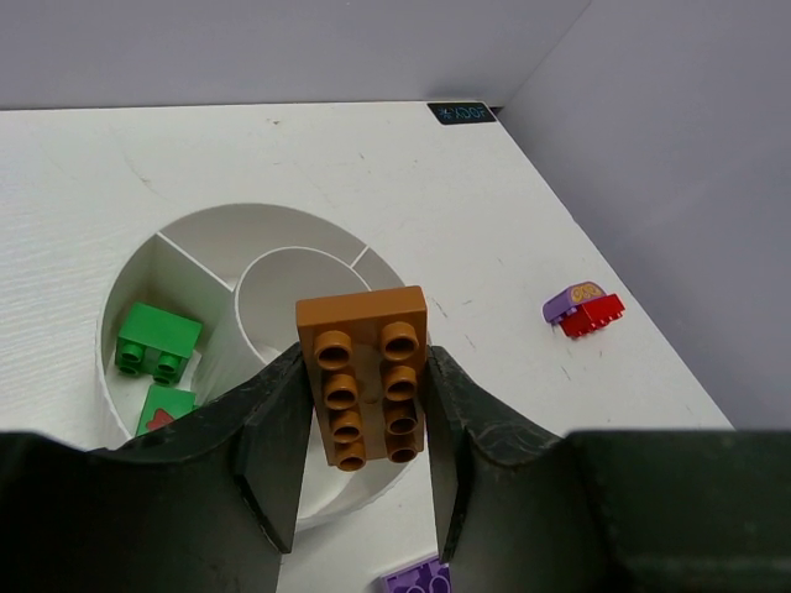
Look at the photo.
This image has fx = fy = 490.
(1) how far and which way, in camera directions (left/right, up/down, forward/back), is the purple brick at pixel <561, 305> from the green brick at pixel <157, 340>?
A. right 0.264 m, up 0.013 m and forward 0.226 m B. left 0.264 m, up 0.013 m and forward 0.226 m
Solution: A
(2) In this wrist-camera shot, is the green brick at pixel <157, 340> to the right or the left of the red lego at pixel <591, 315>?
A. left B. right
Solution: A
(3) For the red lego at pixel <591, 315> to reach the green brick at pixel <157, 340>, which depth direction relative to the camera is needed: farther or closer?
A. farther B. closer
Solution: B
